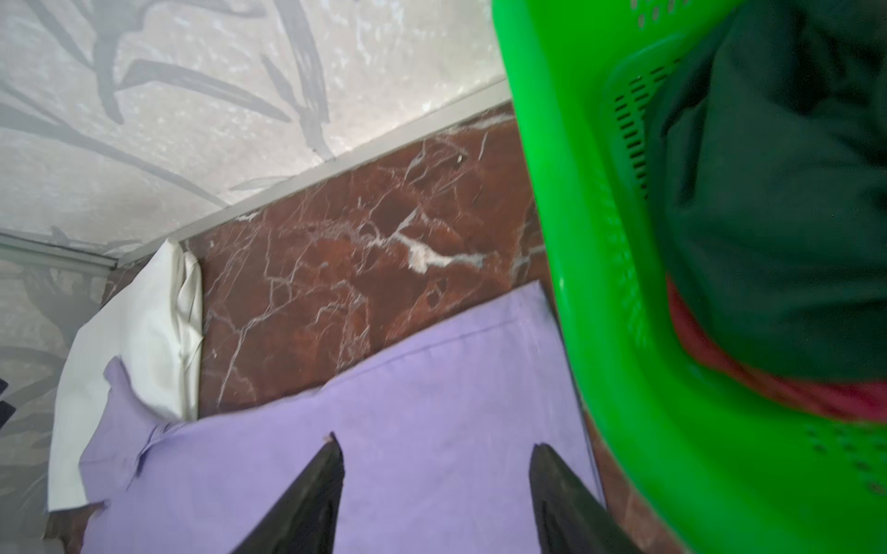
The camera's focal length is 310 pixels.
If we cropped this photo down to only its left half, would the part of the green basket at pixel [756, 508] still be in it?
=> No.
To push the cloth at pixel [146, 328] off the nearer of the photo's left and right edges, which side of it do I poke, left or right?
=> Right.
